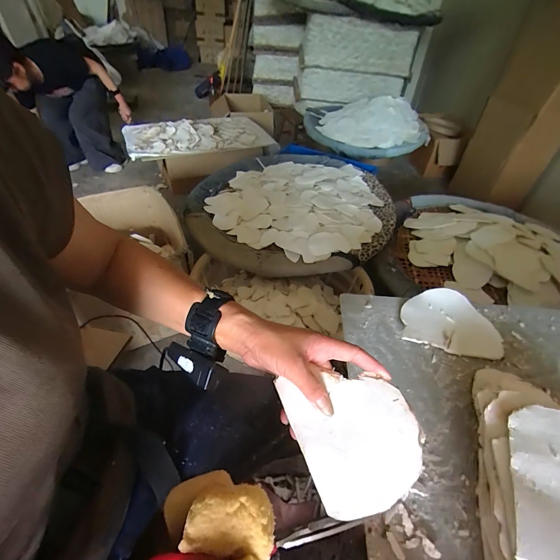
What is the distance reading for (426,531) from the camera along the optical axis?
307mm

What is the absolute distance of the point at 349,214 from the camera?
45.78 inches

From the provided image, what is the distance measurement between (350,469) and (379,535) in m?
0.115

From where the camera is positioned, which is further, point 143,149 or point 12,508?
point 143,149

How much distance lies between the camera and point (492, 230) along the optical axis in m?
0.978

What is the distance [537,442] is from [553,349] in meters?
0.247

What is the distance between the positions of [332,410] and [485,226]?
102.4cm

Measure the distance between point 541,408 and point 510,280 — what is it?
714mm

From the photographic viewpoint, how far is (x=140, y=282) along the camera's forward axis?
1.054ft

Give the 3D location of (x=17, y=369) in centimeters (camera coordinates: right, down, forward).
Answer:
(-15.3, 5.2, 17.0)

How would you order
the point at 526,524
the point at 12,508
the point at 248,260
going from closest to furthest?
the point at 12,508 → the point at 526,524 → the point at 248,260

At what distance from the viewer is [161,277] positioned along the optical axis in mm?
325

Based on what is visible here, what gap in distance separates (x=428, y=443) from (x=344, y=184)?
1.180 meters

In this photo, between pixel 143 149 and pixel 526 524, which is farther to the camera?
pixel 143 149

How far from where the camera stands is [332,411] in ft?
0.943

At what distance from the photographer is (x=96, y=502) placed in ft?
0.848

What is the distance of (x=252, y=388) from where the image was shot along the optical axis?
46.8 centimetres

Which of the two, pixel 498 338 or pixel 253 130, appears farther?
pixel 253 130

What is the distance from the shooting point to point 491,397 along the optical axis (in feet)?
1.141

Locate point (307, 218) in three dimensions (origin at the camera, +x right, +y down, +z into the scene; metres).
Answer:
(0.105, -0.235, 1.123)

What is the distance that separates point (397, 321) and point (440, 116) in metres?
2.447

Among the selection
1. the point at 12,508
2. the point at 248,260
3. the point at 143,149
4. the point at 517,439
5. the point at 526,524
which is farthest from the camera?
the point at 143,149

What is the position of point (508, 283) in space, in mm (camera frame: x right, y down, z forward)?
(697, 12, 892)
